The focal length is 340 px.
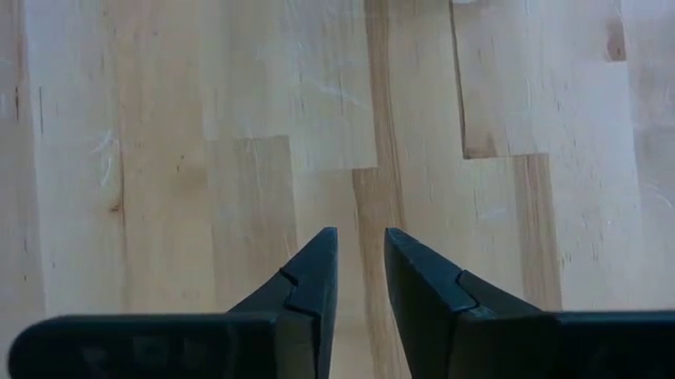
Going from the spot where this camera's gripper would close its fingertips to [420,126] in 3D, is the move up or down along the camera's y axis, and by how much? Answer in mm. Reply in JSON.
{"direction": "up", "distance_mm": 50}

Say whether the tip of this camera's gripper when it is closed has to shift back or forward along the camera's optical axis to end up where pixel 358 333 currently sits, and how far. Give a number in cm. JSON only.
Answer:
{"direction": "forward", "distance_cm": 6.3}

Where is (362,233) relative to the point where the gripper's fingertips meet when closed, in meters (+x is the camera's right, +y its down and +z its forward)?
(0.003, 0.004, 0.065)

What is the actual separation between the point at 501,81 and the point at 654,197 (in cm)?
9.7

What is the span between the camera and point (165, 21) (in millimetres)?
177

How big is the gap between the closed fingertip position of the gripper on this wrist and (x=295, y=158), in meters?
0.080

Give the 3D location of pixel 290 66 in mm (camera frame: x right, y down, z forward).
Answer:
(-23, -63, 176)

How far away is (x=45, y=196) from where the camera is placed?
176 mm

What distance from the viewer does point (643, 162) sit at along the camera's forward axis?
172 millimetres

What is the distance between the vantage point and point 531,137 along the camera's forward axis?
173 millimetres

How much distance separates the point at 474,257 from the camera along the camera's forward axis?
17.3cm

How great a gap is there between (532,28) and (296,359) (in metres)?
0.199

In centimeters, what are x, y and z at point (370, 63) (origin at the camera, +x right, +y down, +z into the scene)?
(1.8, -6.4, 17.5)

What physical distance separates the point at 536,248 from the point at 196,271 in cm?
17.2

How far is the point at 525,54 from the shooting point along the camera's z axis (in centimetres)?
17.4

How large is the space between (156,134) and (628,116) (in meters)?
0.241

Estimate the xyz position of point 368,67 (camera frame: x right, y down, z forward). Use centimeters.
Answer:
(1.7, -6.2, 17.5)

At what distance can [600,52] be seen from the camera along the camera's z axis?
0.570 feet

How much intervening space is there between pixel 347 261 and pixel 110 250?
122mm

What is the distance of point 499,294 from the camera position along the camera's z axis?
0.066 m

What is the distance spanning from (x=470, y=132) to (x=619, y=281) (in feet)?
0.348

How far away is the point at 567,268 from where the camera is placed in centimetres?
17.2
